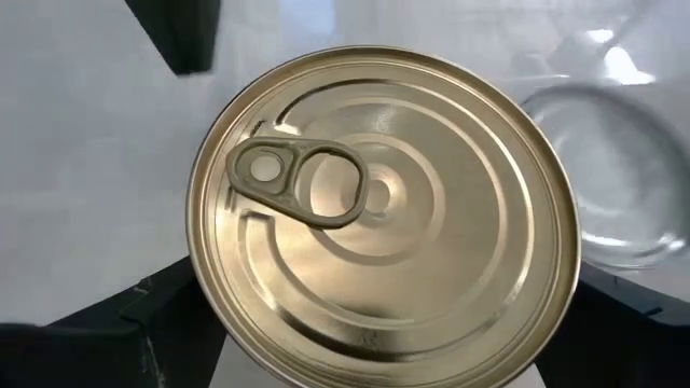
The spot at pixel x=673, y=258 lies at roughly 13.4 cm from the camera.
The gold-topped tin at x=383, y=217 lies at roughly 8.6 cm from the camera.
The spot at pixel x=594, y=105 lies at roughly 16.1 cm from the camera.
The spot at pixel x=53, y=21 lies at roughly 20.7 cm from the camera.
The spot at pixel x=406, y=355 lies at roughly 7.2 cm from the camera.
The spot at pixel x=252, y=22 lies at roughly 21.5 cm from the camera.
